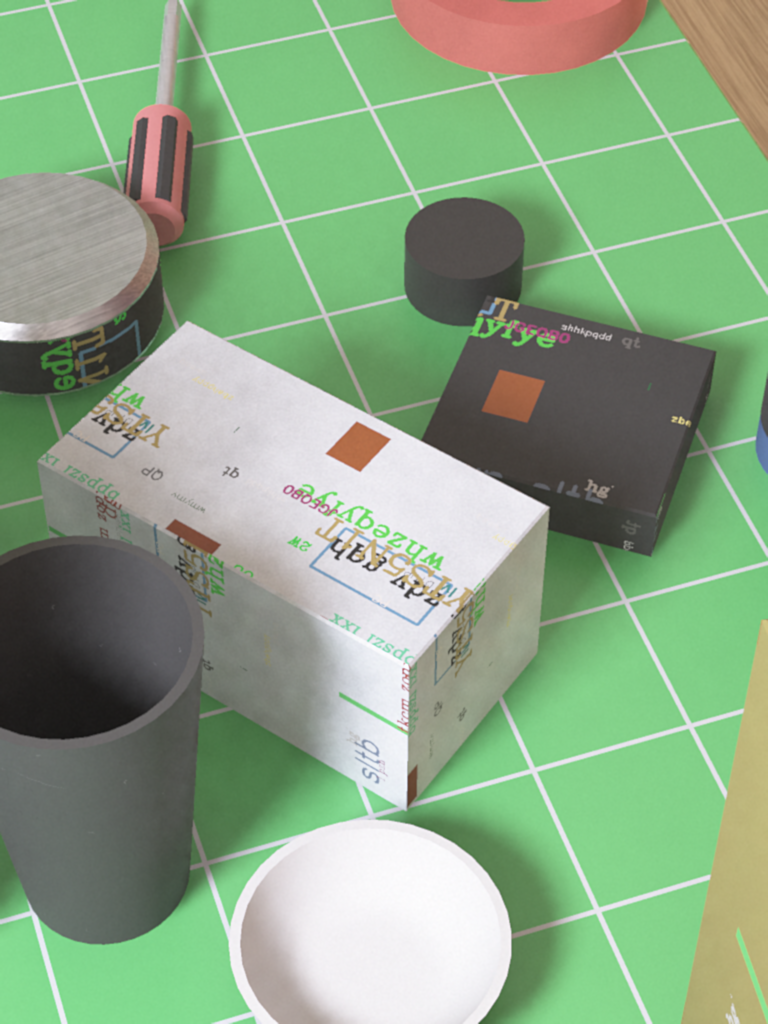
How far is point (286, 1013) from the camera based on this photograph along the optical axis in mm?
656

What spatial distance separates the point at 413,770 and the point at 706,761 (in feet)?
0.306

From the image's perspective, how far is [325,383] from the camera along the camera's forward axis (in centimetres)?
82.7

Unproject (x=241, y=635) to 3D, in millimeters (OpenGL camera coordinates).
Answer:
(-42, -37, -701)

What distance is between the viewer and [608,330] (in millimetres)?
814

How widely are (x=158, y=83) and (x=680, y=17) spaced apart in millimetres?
703

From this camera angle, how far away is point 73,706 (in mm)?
676

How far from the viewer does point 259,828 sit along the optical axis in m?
0.707

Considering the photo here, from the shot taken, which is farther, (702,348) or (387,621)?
(702,348)

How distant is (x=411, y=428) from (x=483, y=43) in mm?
196

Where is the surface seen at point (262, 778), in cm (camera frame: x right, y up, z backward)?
(-3.7, -8.1, -71.9)

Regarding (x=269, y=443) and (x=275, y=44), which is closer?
(x=269, y=443)

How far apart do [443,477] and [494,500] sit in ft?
0.057

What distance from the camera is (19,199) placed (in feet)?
2.745

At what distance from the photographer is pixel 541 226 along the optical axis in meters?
0.880

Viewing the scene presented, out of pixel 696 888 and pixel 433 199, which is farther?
pixel 433 199

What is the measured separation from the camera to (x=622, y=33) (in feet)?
3.099
